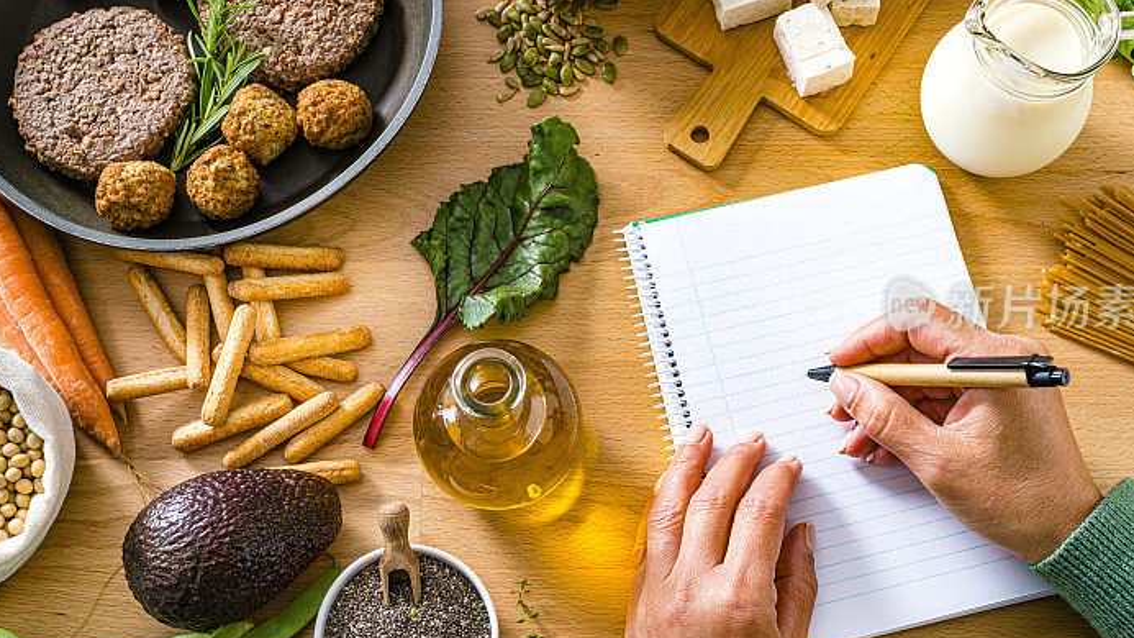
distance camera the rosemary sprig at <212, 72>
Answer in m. 0.793
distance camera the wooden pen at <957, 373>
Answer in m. 0.670
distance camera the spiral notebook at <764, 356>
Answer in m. 0.762
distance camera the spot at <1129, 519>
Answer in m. 0.708
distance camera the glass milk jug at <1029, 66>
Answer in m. 0.693
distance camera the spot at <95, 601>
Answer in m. 0.750
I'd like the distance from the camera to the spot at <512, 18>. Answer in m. 0.810
